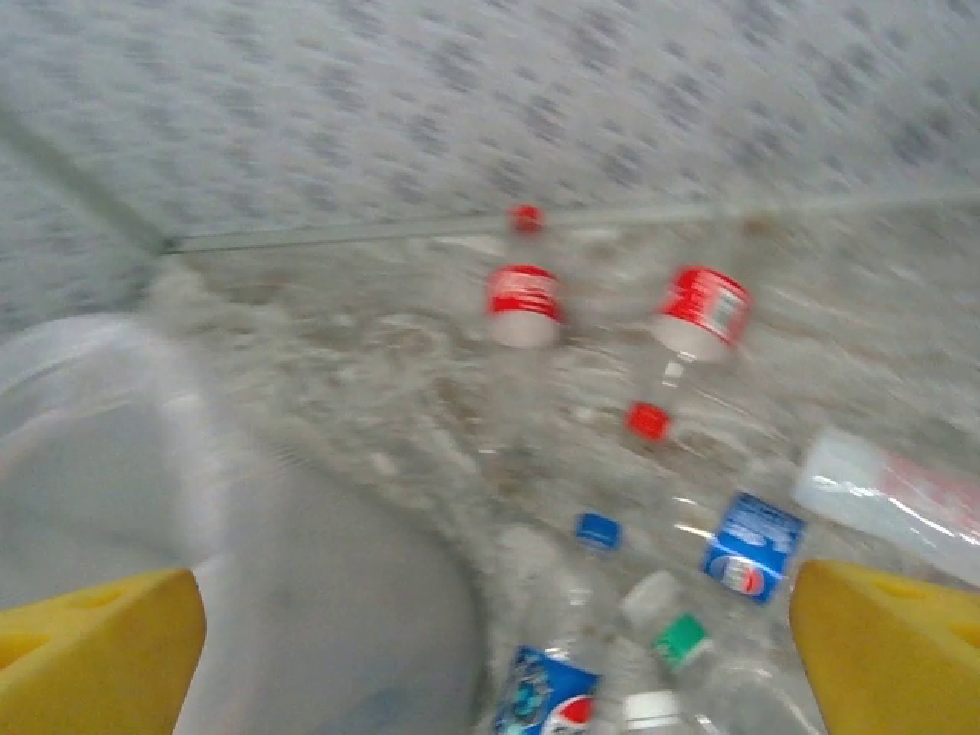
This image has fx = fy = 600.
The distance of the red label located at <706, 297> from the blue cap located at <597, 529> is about 7.2 in.
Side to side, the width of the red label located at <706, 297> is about 2.4 in.
